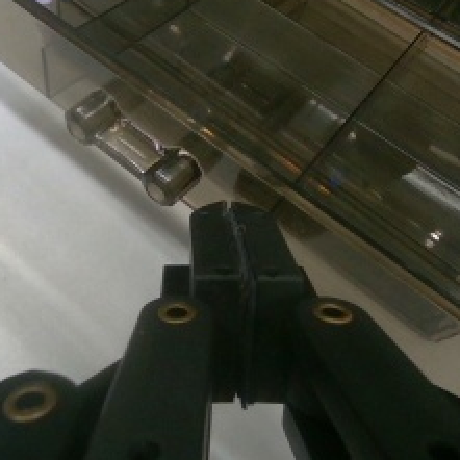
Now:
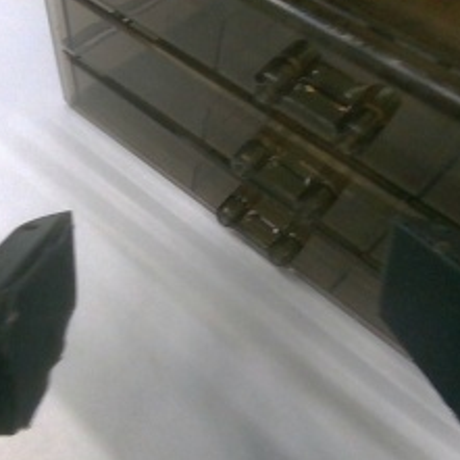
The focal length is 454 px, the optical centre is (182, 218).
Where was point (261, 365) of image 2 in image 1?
hidden
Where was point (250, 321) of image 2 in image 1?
hidden
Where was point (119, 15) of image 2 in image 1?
out of view
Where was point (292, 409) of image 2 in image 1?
hidden
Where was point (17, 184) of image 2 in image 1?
out of view
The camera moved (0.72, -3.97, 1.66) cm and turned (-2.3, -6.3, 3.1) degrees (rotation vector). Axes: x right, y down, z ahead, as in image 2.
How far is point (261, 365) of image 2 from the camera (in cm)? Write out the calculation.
In image 1: hidden, so can't triangulate
Depth by eye ≈ 16.8 cm
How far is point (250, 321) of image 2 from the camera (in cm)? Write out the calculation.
In image 1: hidden, so can't triangulate
Depth by eye ≈ 17.6 cm
